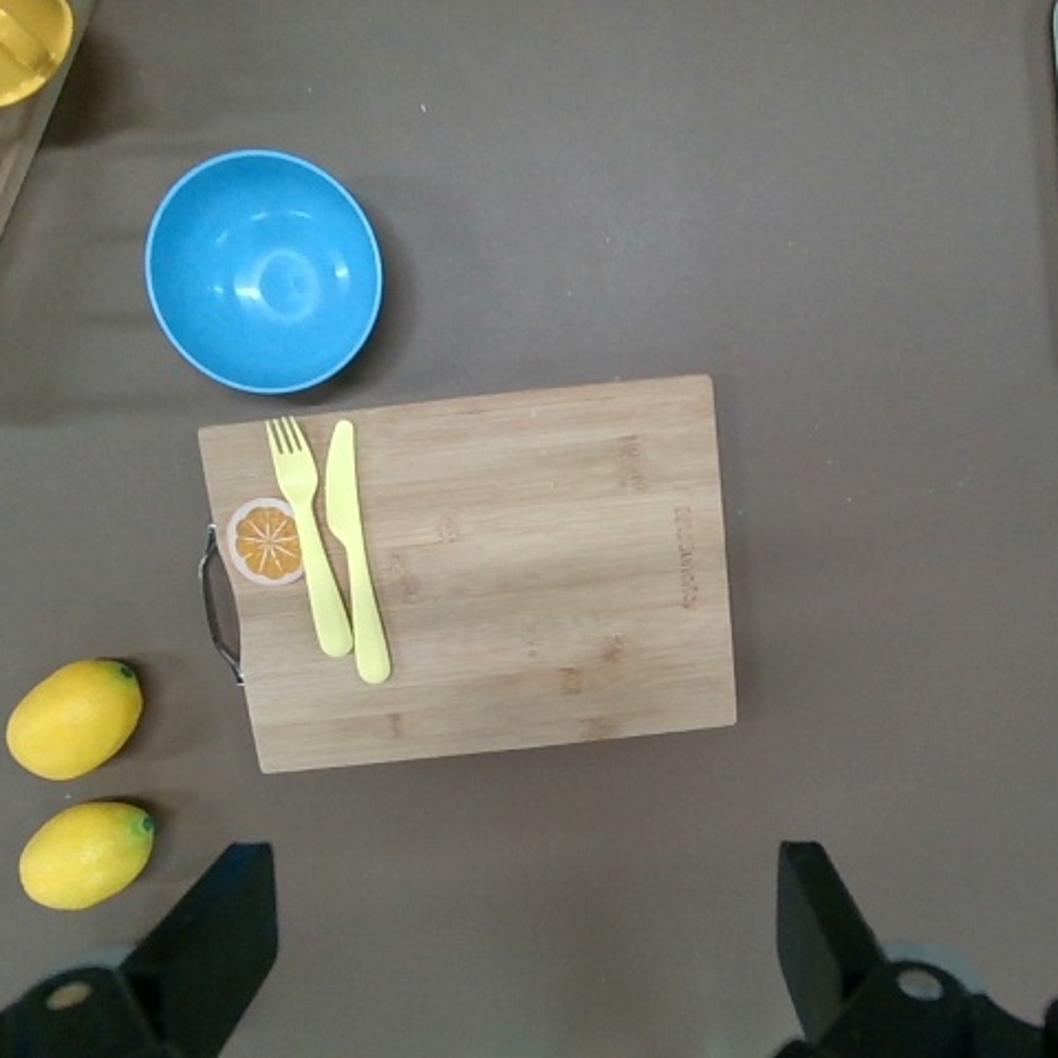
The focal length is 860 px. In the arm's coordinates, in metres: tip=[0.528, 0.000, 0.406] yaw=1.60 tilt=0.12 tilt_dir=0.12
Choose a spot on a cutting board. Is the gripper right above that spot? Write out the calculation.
Cutting board: at (543, 527)
Spot straight below the gripper: (559, 507)
Error right in the image ≈ -0.011 m
Error up in the image ≈ -0.013 m
Image right, in the arm's axes = (cos(yaw), sin(yaw)) = (cos(1.60), sin(1.60)) = (-0.029, 1.000)
Image up, in the arm's axes = (-sin(yaw), cos(yaw)) = (-1.000, -0.029)
Move = error right · image right + error up · image up = -0.011 · (-0.029, 1.000) + (-0.013) · (-1.000, -0.029) = (0.013, -0.011) m
Target = tip + move = (0.528, 0.000) + (0.013, -0.011) = (0.541, -0.011) m
Length of the move = √(0.013² + (-0.011)²) = 0.017 m
Lined up (within 0.02 m)? 0.017 < 0.02, so yes
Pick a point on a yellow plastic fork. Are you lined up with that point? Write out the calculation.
Yellow plastic fork: at (298, 474)
Spot straight below the gripper: (559, 507)
Error right in the image ≈ -0.164 m
Error up in the image ≈ 0.026 m
Image right, in the arm's axes = (cos(yaw), sin(yaw)) = (cos(1.60), sin(1.60)) = (-0.029, 1.000)
Image up, in the arm's axes = (-sin(yaw), cos(yaw)) = (-1.000, -0.029)
Move = error right · image right + error up · image up = -0.164 · (-0.029, 1.000) + 0.026 · (-1.000, -0.029) = (-0.021, -0.165) m
Target = tip + move = (0.528, 0.000) + (-0.021, -0.165) = (0.507, -0.165) m
Length of the move = √((-0.021)² + (-0.165)²) = 0.166 m
Lined up (within 0.02 m)? 0.166 ≥ 0.02, so no
